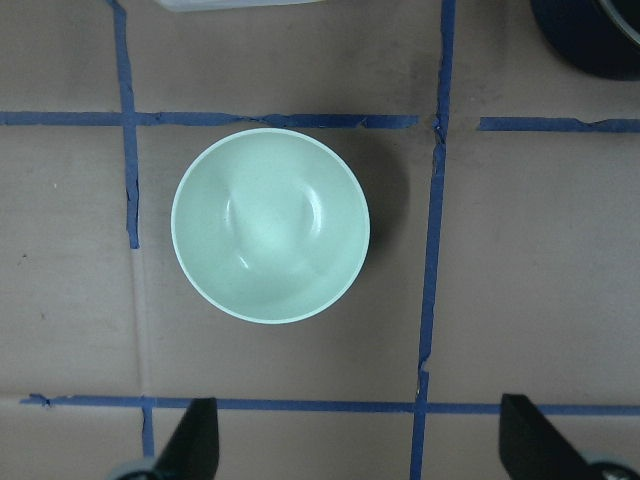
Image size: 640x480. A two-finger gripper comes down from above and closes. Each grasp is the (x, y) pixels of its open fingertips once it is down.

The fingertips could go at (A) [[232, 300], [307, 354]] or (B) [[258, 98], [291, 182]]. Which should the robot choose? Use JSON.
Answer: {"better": "B", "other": "finger_hits_object"}

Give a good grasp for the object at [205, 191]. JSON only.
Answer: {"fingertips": [[282, 226], [362, 279]]}

